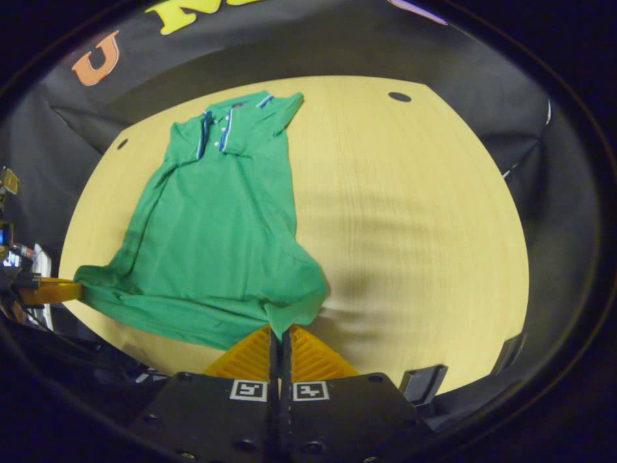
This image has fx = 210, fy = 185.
Q1. Using depth, how far is the spot at pixel 309,144 from the spot at pixel 408,235, in centimeters?
A1. About 21.0 centimeters apart.

Q2. Which is nearer to us in this shot, the spot at pixel 132,186 or the spot at pixel 422,235?
A2. The spot at pixel 422,235 is closer.

Q3. Is the spot at pixel 450,283 at a shallower depth than the spot at pixel 196,267?
A3. yes

Q4. Is the spot at pixel 309,144 further away from the camera than the spot at pixel 408,235?
A4. yes

Q5. is the camera less than 20 centimeters away from the spot at pixel 339,188
A5. no

Q6. What is the direct line distance between the spot at pixel 196,267 and the spot at pixel 450,283, in centimeters?
A6. Estimated: 31.1 centimeters.

